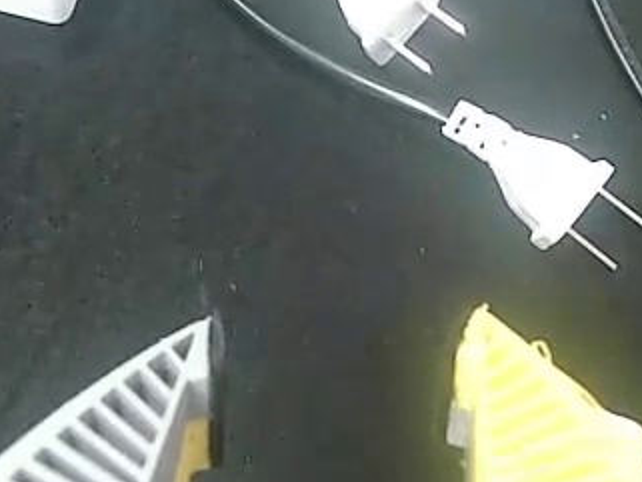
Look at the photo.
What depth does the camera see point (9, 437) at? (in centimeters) Somewhere near 18.1 cm.
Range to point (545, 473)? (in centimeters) 8.6 cm.
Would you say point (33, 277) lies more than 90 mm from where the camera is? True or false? true
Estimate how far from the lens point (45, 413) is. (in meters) It's roughly 0.184 m from the lens.
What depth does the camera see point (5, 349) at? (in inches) About 7.4 in from the camera.
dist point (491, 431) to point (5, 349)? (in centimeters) approx 12.7 cm
